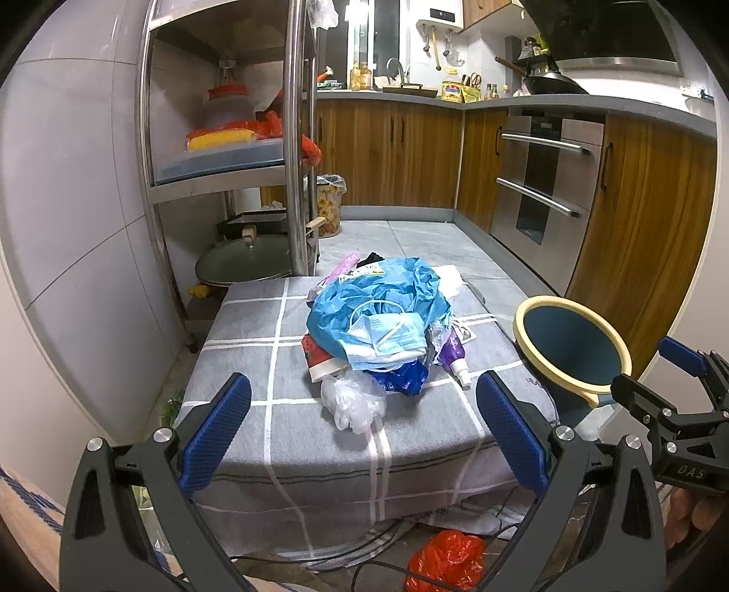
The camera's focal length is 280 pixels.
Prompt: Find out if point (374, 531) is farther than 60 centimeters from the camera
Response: nope

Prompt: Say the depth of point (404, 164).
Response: 147.9 centimeters

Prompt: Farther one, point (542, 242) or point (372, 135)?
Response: point (372, 135)

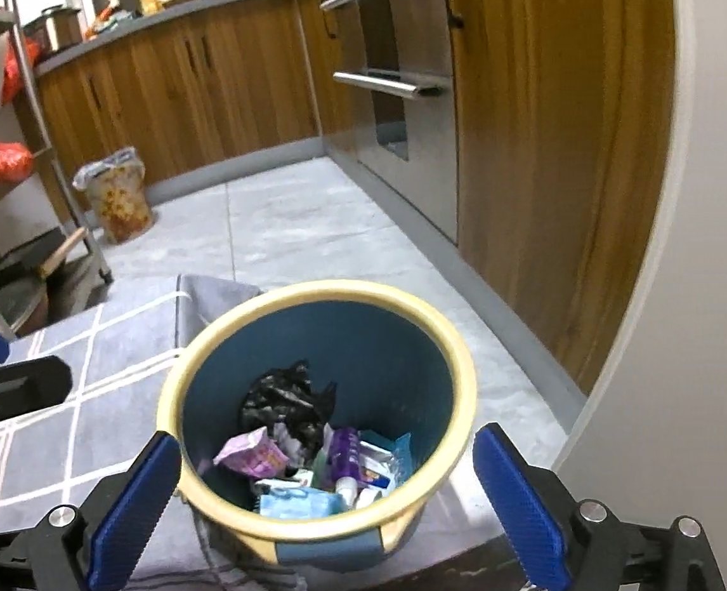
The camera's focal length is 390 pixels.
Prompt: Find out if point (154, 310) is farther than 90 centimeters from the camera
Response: nope

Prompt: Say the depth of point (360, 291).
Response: 37.6 centimeters

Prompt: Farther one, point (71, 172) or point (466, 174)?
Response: point (71, 172)

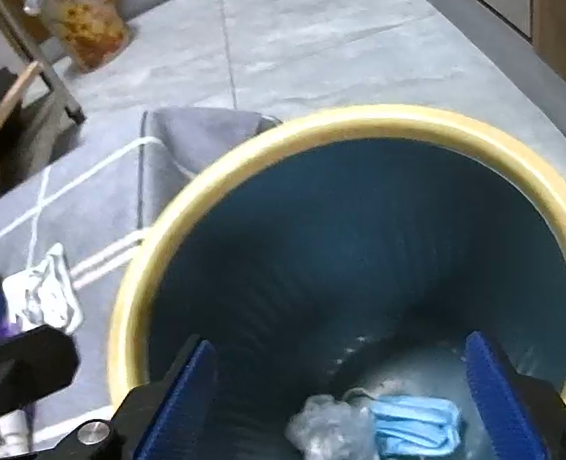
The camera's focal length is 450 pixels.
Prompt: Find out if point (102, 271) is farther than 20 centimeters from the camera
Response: yep

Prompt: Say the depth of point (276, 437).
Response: 34.4 centimeters

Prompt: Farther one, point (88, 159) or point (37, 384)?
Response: point (88, 159)

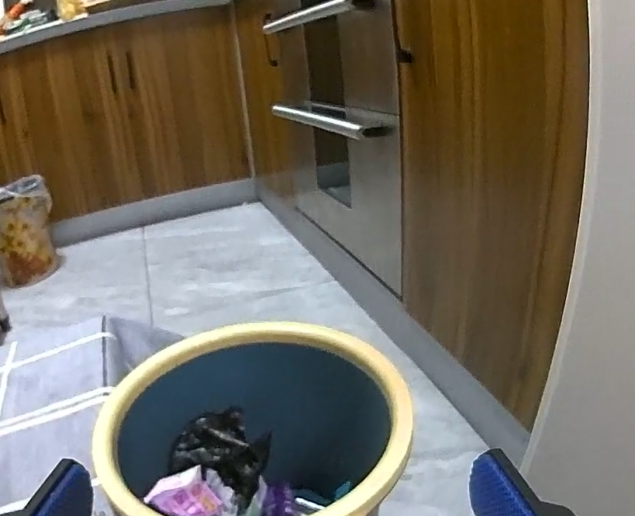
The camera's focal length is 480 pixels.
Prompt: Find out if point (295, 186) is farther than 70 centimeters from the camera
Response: yep

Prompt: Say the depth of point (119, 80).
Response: 142.4 centimeters

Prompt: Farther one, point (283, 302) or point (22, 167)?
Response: point (22, 167)

